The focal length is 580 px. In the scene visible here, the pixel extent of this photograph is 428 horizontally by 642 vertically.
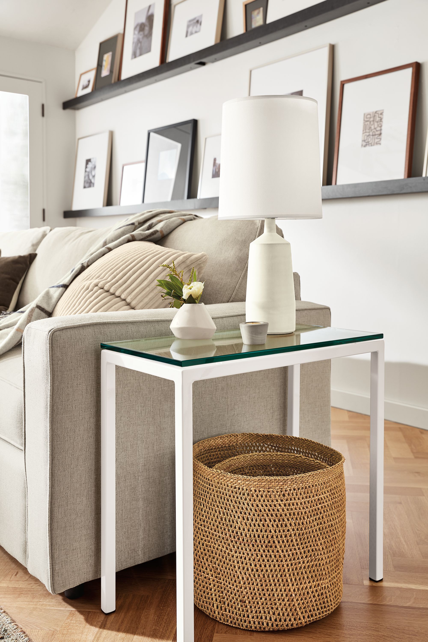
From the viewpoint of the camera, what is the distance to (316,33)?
306cm

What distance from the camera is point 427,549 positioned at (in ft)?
5.21

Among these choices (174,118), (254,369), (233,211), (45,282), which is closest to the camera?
(254,369)

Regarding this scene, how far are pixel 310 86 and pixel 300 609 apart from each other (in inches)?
104

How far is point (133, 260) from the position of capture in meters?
1.71

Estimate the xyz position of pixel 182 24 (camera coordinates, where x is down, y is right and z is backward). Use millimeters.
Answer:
(-2005, -214, -3939)

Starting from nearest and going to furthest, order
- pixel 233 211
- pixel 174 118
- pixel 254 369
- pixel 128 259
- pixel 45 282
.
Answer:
pixel 254 369 → pixel 233 211 → pixel 128 259 → pixel 45 282 → pixel 174 118

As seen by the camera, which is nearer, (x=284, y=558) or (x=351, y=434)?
(x=284, y=558)

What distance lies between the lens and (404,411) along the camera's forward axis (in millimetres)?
2748

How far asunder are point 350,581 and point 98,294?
1.00 m

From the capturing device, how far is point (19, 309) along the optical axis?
2613 mm

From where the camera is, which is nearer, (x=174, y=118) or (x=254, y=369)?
(x=254, y=369)

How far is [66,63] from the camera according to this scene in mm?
5105

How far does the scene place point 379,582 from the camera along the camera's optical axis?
1421 mm

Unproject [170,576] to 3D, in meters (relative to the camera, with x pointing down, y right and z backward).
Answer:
(0.64, -0.11, -1.45)

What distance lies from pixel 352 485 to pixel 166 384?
0.98 m

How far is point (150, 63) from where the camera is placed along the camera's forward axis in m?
4.16

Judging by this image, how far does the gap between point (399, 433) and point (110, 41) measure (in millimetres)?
3772

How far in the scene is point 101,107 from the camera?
15.8 ft

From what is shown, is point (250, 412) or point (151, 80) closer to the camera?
point (250, 412)

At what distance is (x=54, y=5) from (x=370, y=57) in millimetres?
2913

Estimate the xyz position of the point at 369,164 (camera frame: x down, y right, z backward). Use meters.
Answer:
(-0.75, 0.75, -2.80)

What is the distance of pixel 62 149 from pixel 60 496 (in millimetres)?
4492
